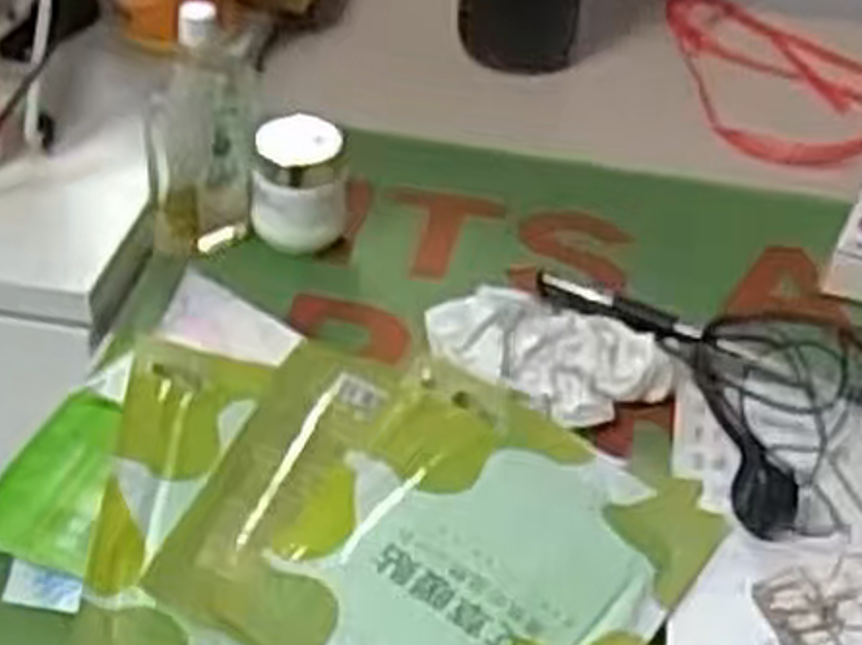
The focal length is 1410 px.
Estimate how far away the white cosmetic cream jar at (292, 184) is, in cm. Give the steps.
Opposite edges: (297, 112), (297, 255)
Actual size ≈ 6.4 cm
Size in the image = 255 − 112 = 143 px
Distance from the camera = focal length × actual size ÷ size in the image = 1410 × 6.4 ÷ 143 = 63.1 cm
